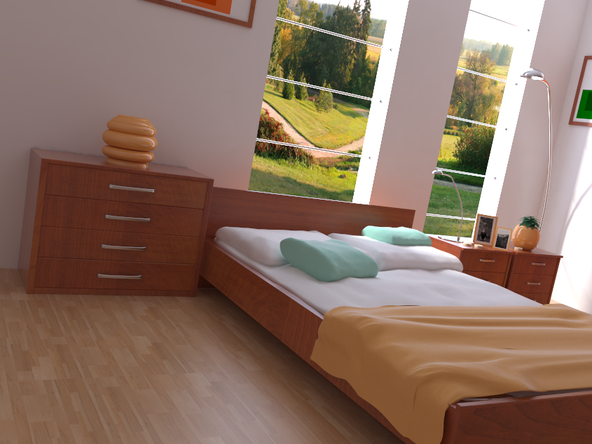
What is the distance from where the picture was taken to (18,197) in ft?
10.1

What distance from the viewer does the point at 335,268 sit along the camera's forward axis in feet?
8.82

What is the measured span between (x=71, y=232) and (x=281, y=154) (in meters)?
3.41

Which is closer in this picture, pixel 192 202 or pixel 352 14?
pixel 192 202

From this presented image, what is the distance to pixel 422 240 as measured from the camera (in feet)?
11.8

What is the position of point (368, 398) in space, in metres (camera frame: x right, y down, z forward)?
(0.23, 0.56, 1.96)

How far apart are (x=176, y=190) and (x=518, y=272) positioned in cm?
223

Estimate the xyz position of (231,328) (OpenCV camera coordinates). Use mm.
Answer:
(-294, 485, 2833)

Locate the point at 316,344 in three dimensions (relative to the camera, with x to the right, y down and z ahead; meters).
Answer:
(0.07, 0.45, 2.27)

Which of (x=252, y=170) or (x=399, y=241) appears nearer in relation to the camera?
(x=399, y=241)

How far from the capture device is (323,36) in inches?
235

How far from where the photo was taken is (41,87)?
302cm

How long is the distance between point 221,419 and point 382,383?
520mm

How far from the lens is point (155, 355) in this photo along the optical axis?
2371mm

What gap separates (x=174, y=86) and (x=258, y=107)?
0.52m

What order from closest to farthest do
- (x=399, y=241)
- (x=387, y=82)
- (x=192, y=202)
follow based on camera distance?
1. (x=192, y=202)
2. (x=399, y=241)
3. (x=387, y=82)

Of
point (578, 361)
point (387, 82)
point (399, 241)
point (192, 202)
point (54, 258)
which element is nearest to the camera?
point (578, 361)

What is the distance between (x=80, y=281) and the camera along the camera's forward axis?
9.54ft

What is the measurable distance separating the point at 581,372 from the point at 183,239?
1887mm

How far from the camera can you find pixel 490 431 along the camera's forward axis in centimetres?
172

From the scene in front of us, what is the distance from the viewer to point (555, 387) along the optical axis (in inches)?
74.6

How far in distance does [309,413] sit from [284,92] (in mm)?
4263

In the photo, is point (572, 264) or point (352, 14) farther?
point (352, 14)
